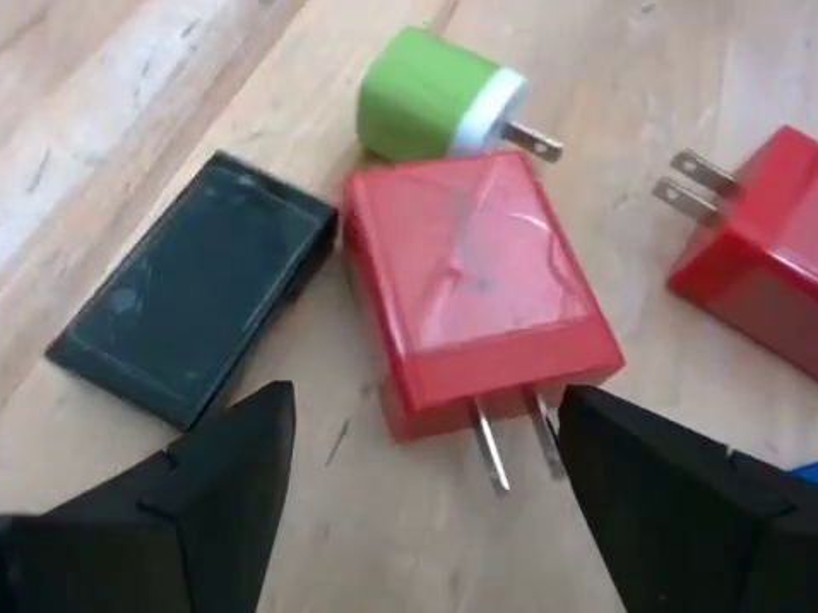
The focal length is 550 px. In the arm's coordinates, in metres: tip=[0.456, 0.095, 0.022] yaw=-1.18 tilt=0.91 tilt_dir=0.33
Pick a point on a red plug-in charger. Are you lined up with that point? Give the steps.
Red plug-in charger: pixel (480, 290)
Going straight down, the gripper lands at: (423, 402)
Gap right in the image ≈ 0.011 m
Gap up in the image ≈ 0.021 m
Image right, in the arm's axes = (cos(yaw), sin(yaw)) = (cos(-1.18), sin(-1.18)) = (0.381, -0.925)
Image up, in the arm's axes = (-sin(yaw), cos(yaw)) = (0.925, 0.381)
Move = gap right × image right + gap up × image up = 0.011 × (0.381, -0.925) + 0.021 × (0.925, 0.381) = (0.024, -0.002) m
New position = tip + move = (0.456, 0.095) + (0.024, -0.002) = (0.480, 0.093) m
Distance to move = √(0.024² + (-0.002)²) = 0.024 m
Lined up (within 0.02 m)? 0.024 ≥ 0.02, so no
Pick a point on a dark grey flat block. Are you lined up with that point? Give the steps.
Dark grey flat block: pixel (199, 290)
Going straight down, the gripper lands at: (423, 402)
Gap right in the image ≈ -0.047 m
Gap up in the image ≈ 0.023 m
Image right, in the arm's axes = (cos(yaw), sin(yaw)) = (cos(-1.18), sin(-1.18)) = (0.381, -0.925)
Image up, in the arm's axes = (-sin(yaw), cos(yaw)) = (0.925, 0.381)
Move = gap right × image right + gap up × image up = -0.047 × (0.381, -0.925) + 0.023 × (0.925, 0.381) = (0.003, 0.052) m
New position = tip + move = (0.456, 0.095) + (0.003, 0.052) = (0.459, 0.147) m
Distance to move = √(0.003² + 0.052²) = 0.052 m
Lined up (within 0.02 m)? 0.052 ≥ 0.02, so no
